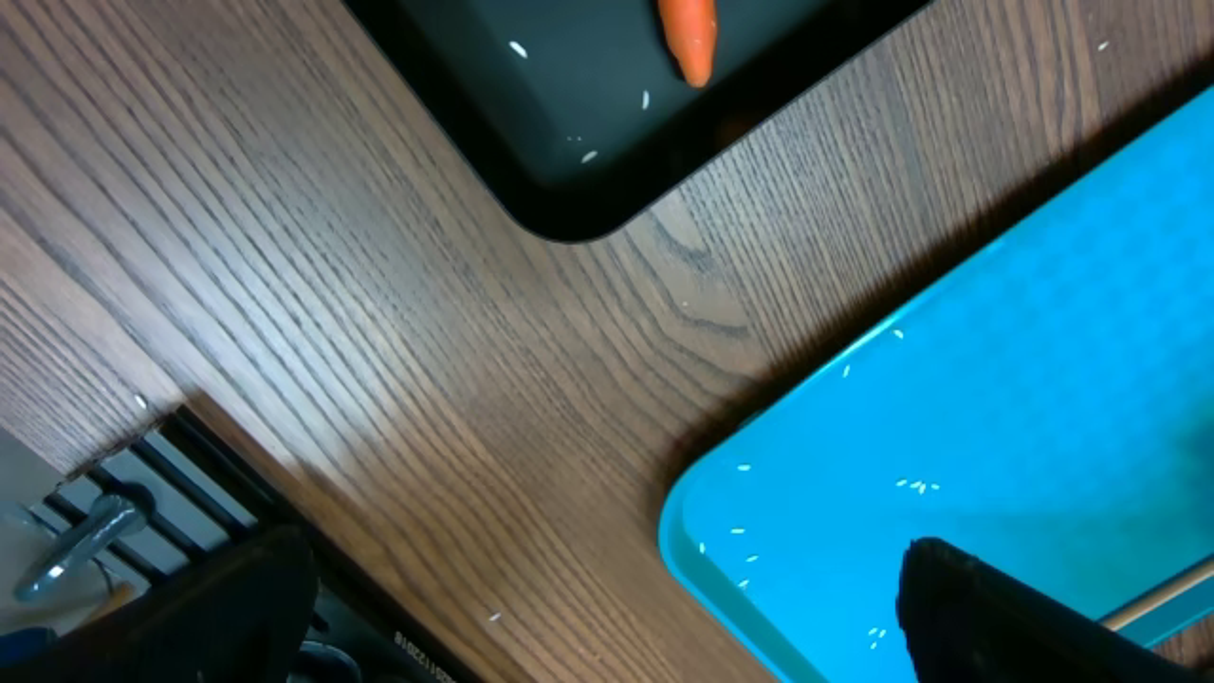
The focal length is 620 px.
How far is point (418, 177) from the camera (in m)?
0.216
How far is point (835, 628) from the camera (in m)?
0.333
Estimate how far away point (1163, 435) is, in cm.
31.1
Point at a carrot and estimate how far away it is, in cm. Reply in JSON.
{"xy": [691, 35], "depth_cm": 19.1}
